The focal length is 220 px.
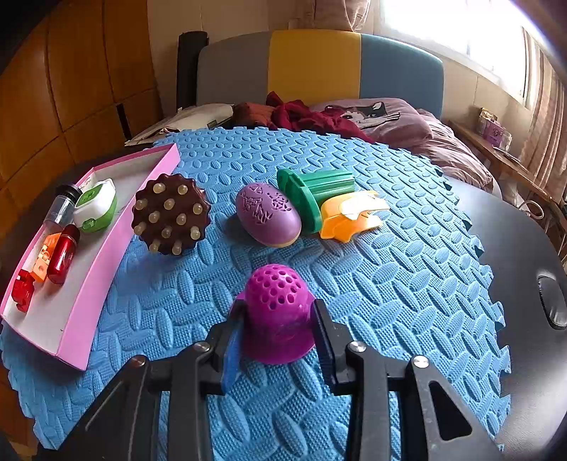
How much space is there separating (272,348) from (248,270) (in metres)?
0.065

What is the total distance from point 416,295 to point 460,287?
5.4 cm

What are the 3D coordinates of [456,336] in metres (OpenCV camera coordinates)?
(0.131, 0.066, 0.110)

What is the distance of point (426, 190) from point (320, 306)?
9.53 inches

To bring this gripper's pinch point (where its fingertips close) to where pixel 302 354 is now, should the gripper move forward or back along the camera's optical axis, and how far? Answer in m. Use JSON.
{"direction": "back", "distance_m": 0.021}

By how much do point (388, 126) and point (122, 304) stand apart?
2.060ft

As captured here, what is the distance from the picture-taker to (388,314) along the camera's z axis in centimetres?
12.8

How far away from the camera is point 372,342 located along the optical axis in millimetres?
116

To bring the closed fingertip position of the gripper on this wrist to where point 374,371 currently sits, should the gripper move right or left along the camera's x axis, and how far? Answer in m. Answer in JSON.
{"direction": "right", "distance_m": 0.032}

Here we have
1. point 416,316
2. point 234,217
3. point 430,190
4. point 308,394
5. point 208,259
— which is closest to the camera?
point 308,394

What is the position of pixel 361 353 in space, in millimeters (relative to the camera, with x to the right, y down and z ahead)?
(32, 40, 72)

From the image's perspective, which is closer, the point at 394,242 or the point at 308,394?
the point at 308,394

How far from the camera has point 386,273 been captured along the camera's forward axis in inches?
5.91

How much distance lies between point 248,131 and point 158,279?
33.4cm

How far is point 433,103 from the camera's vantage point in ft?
1.883

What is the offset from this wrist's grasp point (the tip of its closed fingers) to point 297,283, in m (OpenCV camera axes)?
(0.008, -0.019, -0.021)

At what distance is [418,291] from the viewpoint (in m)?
0.140

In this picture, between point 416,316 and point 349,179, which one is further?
point 349,179

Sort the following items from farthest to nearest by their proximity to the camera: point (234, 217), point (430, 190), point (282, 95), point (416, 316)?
point (282, 95)
point (430, 190)
point (234, 217)
point (416, 316)

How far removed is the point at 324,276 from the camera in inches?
5.93

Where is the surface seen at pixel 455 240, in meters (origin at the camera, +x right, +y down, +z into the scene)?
(0.187, -0.008, 0.174)

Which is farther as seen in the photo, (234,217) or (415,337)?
(234,217)

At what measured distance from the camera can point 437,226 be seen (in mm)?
188

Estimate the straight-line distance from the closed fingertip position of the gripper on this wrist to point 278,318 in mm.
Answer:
30

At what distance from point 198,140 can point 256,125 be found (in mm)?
212

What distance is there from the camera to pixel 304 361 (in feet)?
0.368

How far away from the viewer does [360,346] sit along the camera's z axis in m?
0.077
